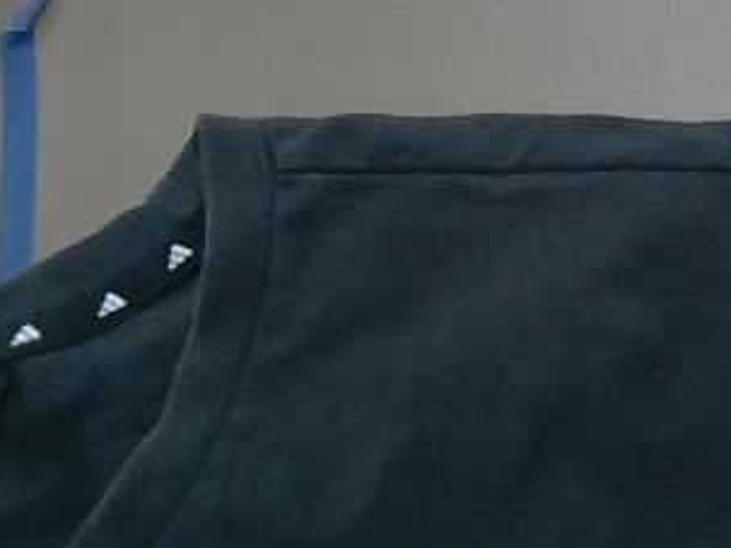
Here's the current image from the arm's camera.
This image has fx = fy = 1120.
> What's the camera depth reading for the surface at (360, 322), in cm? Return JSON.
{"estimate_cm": 25.0}
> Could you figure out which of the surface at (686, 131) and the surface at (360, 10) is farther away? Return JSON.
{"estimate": "surface at (360, 10)"}
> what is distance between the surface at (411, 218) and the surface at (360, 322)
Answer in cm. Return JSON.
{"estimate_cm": 2.7}
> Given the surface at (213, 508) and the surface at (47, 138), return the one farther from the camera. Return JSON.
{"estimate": "surface at (47, 138)"}
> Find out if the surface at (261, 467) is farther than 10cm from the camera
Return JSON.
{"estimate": true}
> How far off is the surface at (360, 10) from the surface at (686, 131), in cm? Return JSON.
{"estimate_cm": 9.4}
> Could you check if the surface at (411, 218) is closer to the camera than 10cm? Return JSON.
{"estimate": false}
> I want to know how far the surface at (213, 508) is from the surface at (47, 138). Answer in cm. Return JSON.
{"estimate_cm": 11.5}
